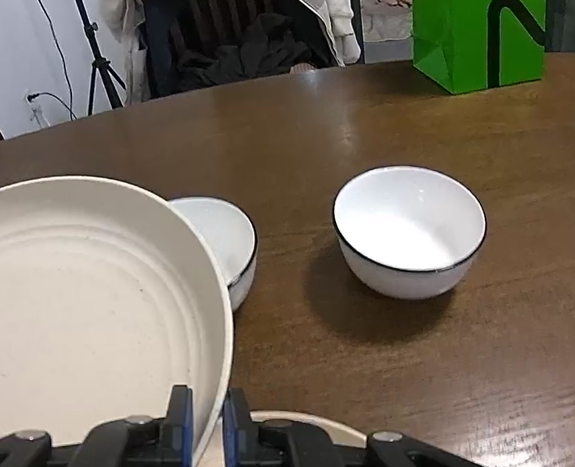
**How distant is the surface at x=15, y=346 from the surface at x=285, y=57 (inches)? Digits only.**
49.8

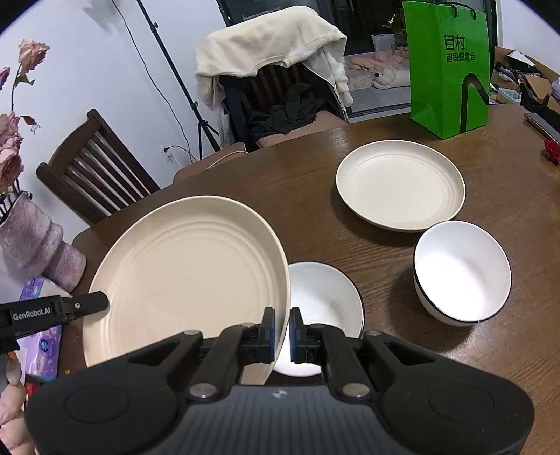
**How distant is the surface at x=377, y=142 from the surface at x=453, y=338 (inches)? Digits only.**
13.0

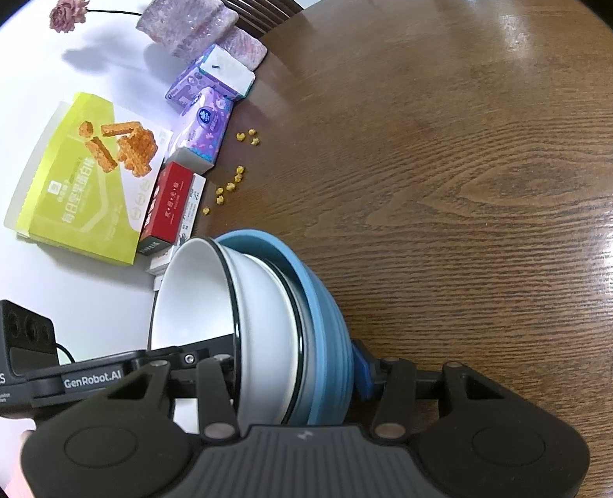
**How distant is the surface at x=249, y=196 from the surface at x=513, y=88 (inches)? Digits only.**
10.8

